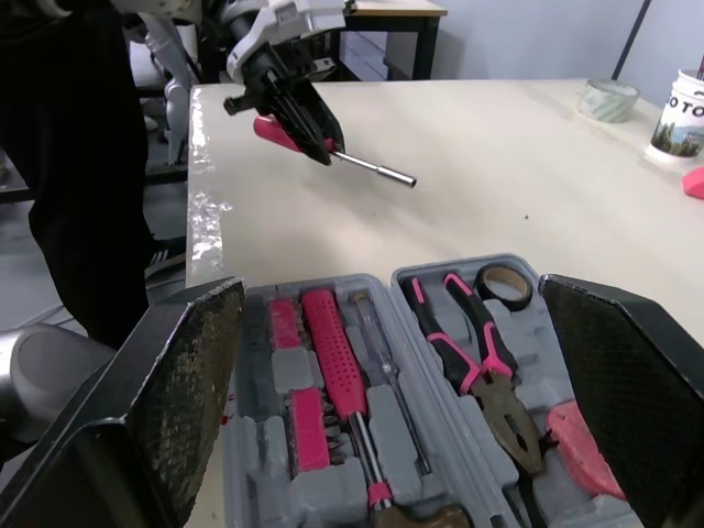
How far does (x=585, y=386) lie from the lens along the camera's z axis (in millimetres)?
84

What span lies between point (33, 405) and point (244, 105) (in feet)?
0.948

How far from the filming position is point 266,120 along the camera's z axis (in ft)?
1.288

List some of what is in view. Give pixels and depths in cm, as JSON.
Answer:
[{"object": "pink-handled driver", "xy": [330, 352], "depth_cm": 27.1}]

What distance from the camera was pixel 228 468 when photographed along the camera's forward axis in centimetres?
21.4

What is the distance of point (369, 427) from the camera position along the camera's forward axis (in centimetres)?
23.9

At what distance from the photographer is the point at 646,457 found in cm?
6.6

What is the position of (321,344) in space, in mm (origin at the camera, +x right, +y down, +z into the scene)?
(-19, 52, 276)

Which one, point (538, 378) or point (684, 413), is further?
point (538, 378)

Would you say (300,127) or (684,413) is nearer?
(684,413)

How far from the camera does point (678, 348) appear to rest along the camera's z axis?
0.063m

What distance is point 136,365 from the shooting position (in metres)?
0.060

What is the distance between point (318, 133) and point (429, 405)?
243mm

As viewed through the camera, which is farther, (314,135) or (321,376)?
(314,135)

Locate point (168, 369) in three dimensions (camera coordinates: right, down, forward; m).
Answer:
(-0.026, 0.015, 0.062)

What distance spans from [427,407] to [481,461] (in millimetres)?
39

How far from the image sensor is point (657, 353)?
63 millimetres

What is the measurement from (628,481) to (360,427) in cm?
17.9
